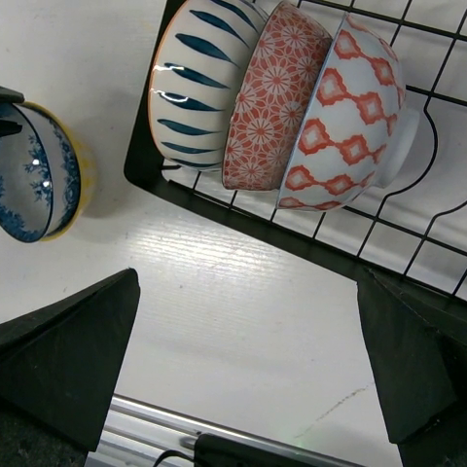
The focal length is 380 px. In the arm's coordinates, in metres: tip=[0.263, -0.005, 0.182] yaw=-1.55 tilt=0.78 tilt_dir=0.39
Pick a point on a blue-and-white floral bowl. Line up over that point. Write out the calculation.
Blue-and-white floral bowl: at (28, 170)
Going straight down, the gripper lands at: (323, 223)
Gap right in the picture ≈ -0.283 m
Gap up in the picture ≈ 0.041 m
Picture right, in the arm's axes = (cos(yaw), sin(yaw)) = (cos(-1.55), sin(-1.55)) = (0.021, -1.000)
Picture up, in the arm's axes = (-sin(yaw), cos(yaw)) = (1.000, 0.021)
Move = gap right · picture right + gap up · picture up = -0.283 · (0.021, -1.000) + 0.041 · (1.000, 0.021) = (0.035, 0.284) m
New position = tip + move = (0.263, -0.005) + (0.035, 0.284) = (0.298, 0.279) m
Distance to move = √(0.035² + 0.284²) = 0.286 m
Lined up before moving (within 0.02 m)? 0.286 ≥ 0.02, so no
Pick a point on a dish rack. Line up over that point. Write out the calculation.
Dish rack: at (464, 228)
Going straight down, the gripper lands at: (323, 223)
Gap right in the picture ≈ 0.101 m
Gap up in the picture ≈ 0.001 m
Picture right, in the arm's axes = (cos(yaw), sin(yaw)) = (cos(-1.55), sin(-1.55)) = (0.021, -1.000)
Picture up, in the arm's axes = (-sin(yaw), cos(yaw)) = (1.000, 0.021)
Move = gap right · picture right + gap up · picture up = 0.101 · (0.021, -1.000) + 0.001 · (1.000, 0.021) = (0.003, -0.101) m
New position = tip + move = (0.263, -0.005) + (0.003, -0.101) = (0.266, -0.106) m
Distance to move = √(0.003² + (-0.101)²) = 0.101 m
Lined up before moving (within 0.02 m)? 0.101 ≥ 0.02, so no
